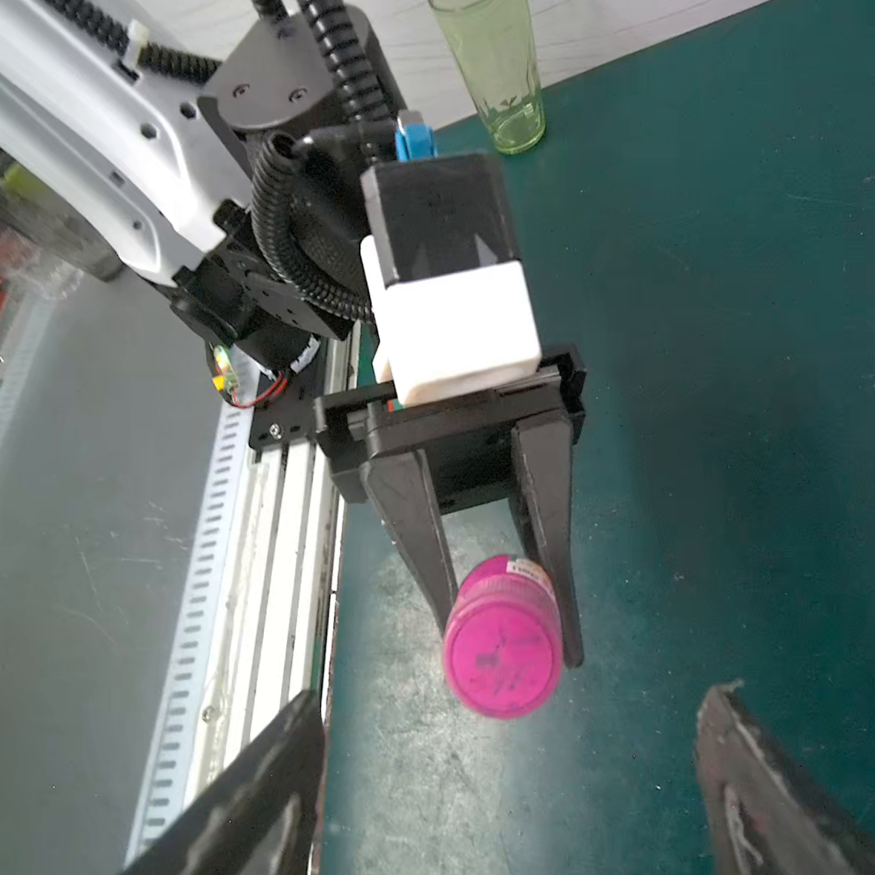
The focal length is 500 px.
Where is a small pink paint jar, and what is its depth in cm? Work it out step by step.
Location: (504, 622)
Edges: (444, 637), (561, 637)
Span in pixels = 561 - 444 = 117 px
True span ≈ 3.2 cm
Depth = focal length · true span / span in pixels = 500 · 3.2 / 117 = 13.7 cm
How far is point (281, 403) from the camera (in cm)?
47.0
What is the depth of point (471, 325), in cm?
10.7
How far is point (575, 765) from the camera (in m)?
0.30
